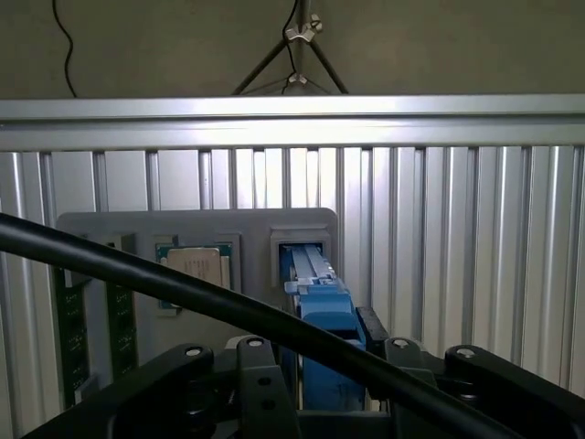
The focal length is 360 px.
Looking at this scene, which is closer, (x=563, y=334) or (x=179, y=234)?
(x=179, y=234)

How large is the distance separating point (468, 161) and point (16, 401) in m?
0.40

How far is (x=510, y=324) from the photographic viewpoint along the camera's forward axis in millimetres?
281

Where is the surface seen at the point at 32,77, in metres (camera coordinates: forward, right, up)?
(1.082, -0.791, 0.445)

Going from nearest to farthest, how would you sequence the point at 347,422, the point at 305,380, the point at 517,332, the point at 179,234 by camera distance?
the point at 347,422
the point at 305,380
the point at 179,234
the point at 517,332

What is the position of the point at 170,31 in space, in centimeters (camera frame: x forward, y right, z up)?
(108.4, -37.0, 58.4)

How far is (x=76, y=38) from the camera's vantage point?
1.08m

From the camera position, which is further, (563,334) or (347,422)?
(563,334)

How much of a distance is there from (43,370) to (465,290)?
338 mm

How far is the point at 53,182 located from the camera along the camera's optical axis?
10.52 inches

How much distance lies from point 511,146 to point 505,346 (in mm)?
156

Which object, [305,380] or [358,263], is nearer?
[305,380]

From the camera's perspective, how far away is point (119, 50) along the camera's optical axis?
3.552ft

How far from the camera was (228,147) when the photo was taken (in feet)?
0.88

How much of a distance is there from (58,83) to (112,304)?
1.13 meters

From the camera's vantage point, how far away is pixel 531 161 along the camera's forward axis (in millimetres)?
272

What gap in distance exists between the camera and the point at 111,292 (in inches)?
9.53

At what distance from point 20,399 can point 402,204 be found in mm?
337

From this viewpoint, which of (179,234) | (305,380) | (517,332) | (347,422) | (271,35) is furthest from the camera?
(271,35)

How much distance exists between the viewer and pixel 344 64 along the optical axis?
111.9cm

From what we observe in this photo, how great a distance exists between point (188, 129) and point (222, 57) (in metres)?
0.94

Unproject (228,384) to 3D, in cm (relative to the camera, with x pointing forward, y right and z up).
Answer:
(9.9, -1.7, -4.4)

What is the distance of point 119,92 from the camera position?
1.09 m
